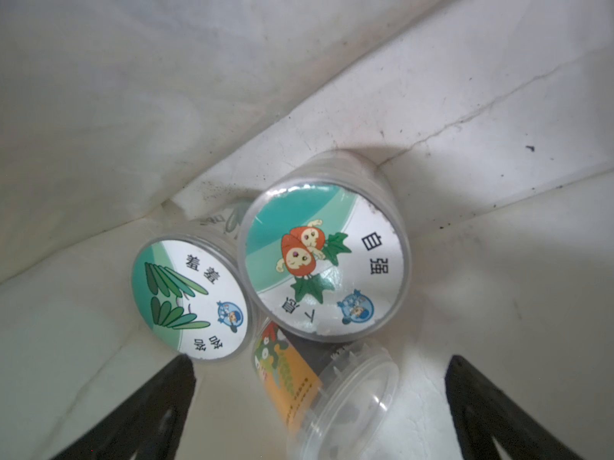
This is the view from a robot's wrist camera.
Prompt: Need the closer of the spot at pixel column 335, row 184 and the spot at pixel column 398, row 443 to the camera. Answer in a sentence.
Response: The nearer one is the spot at pixel column 335, row 184.

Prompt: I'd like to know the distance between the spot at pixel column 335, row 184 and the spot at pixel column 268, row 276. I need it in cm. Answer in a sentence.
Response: I get 5.7 cm.

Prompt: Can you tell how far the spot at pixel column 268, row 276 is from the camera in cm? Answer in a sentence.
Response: The camera is 13.5 cm from the spot at pixel column 268, row 276.

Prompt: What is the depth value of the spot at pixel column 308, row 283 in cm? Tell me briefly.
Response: 13.2 cm.

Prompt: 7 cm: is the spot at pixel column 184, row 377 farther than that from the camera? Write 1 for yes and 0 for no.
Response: 1

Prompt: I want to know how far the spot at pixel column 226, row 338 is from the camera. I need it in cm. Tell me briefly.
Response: About 16.2 cm from the camera.

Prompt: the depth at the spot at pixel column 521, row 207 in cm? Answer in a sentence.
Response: It's roughly 15.7 cm from the lens.

